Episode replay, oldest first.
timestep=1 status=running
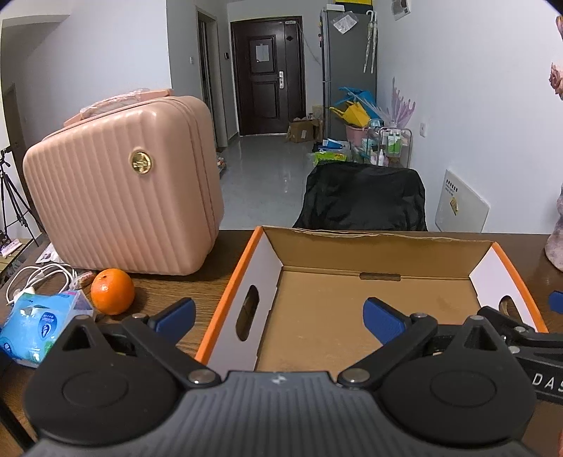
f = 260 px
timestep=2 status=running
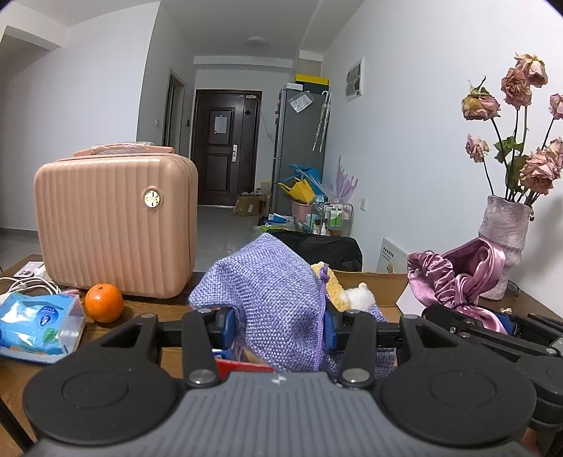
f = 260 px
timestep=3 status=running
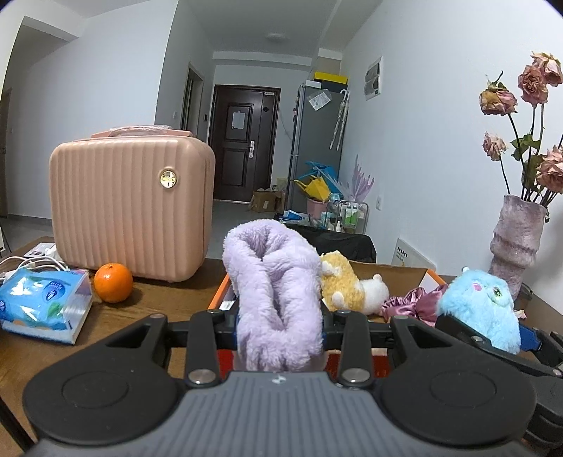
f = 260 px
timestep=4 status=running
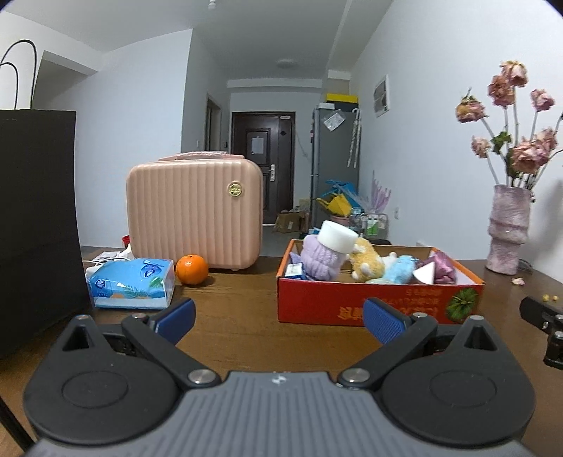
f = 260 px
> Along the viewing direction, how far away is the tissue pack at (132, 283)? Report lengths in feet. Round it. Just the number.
1
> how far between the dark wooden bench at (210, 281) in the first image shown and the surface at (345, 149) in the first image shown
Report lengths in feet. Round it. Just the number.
8
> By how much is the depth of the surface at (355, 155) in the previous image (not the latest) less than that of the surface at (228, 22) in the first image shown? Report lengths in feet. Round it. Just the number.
3
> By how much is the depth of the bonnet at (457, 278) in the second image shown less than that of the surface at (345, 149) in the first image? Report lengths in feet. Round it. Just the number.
8
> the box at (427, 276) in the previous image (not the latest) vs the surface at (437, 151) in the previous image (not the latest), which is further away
surface at (437, 151) in the previous image (not the latest)
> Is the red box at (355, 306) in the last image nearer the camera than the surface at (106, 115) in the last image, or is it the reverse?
red box at (355, 306) in the last image
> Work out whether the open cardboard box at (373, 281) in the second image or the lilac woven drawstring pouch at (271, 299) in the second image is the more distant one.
open cardboard box
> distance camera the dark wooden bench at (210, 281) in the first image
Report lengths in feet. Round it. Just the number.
1
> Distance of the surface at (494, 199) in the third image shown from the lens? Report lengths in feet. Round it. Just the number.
2
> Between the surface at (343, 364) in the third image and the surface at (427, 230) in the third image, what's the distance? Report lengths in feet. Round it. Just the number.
4
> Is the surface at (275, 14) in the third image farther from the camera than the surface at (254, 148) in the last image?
no
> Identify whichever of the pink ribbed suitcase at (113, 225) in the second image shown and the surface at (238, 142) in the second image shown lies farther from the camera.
surface at (238, 142) in the second image shown
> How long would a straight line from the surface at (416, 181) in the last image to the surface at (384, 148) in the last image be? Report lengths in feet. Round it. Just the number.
2
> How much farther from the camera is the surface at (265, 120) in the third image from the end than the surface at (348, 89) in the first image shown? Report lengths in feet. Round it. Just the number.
7
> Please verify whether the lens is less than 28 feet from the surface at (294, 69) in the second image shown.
yes
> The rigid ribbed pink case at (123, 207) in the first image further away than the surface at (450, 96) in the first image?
no
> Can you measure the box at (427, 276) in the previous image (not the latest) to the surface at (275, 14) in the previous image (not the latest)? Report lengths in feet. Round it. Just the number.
11
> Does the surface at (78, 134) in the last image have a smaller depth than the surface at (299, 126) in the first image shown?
yes
